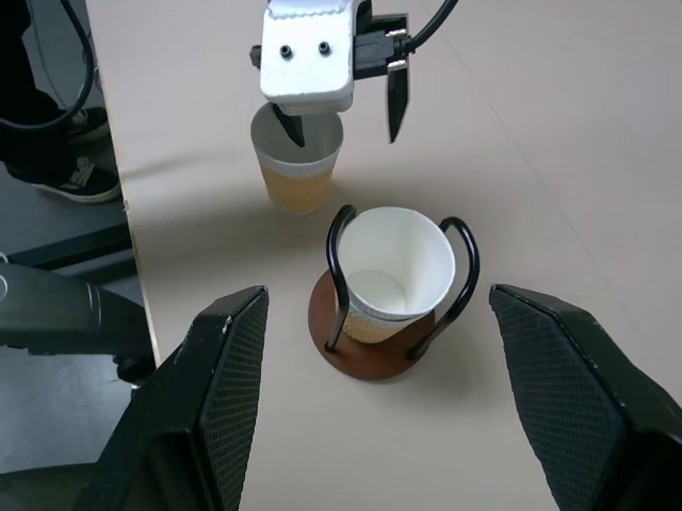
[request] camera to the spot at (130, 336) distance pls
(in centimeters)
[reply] 58.6
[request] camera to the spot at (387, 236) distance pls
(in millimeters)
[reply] 296
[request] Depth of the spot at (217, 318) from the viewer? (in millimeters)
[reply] 78
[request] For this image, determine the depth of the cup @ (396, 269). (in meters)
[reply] 0.321
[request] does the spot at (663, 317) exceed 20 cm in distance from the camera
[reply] Yes.
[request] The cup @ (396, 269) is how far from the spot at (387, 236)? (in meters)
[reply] 0.037
